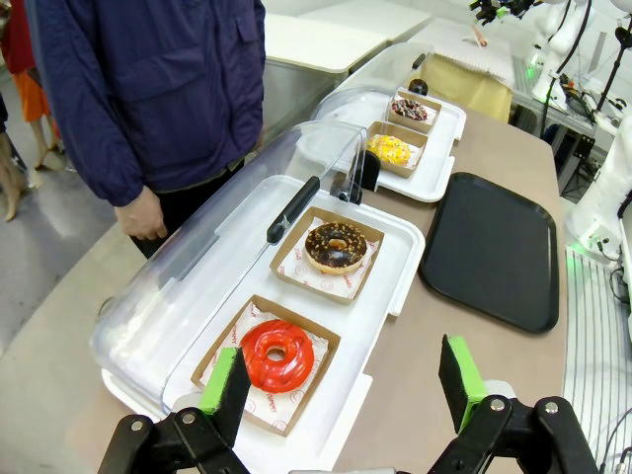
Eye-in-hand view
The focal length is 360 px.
> Which sits closer to the camera, the black tray located at (490, 257) or the red donut located at (281, 375), in this frame?
A. the red donut
B. the black tray
A
> which one is more distant the white tray located at (308, 448) or the chocolate donut located at (334, 246)
A. the white tray
B. the chocolate donut
B
> Is the chocolate donut located at (334, 246)'s width under 20 centimeters?
A. No
B. Yes
B
